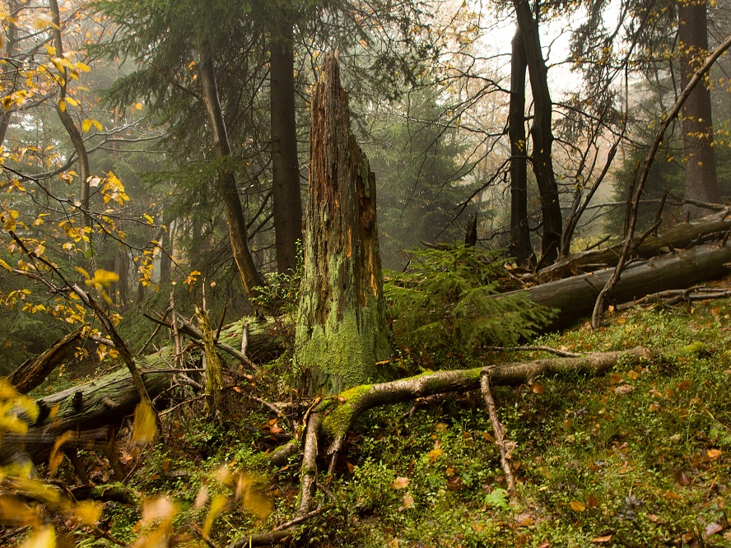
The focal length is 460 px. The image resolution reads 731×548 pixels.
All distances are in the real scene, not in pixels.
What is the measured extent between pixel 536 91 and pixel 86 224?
32.1 ft

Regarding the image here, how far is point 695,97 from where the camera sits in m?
11.0

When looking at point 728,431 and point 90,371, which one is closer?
point 728,431

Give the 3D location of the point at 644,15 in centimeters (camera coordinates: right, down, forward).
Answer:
(604, -561, 998)

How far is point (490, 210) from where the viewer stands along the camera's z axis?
20463mm

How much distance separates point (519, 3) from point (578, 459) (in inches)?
339

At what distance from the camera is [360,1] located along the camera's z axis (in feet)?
34.4

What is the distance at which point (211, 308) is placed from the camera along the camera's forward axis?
30.9 feet

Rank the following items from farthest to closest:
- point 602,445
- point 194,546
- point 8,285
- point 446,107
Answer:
point 446,107, point 8,285, point 602,445, point 194,546

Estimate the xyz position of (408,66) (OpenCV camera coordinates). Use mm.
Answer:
(957, -4597, 10254)

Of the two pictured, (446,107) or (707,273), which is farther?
(446,107)

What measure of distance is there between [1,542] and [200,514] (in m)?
1.52

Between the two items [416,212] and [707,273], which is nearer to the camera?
[707,273]

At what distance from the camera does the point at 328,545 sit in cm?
274

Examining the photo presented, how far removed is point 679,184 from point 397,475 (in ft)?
47.3

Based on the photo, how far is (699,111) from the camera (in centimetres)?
1092

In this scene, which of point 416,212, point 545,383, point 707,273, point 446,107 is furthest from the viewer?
point 416,212

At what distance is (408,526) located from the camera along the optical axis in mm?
2856

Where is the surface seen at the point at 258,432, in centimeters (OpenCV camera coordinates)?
(-95, 142, 417)

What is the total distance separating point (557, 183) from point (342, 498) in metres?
7.17

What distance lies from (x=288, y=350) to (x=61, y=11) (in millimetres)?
14266

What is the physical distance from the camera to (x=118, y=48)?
9.28 metres

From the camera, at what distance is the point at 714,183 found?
11199 millimetres
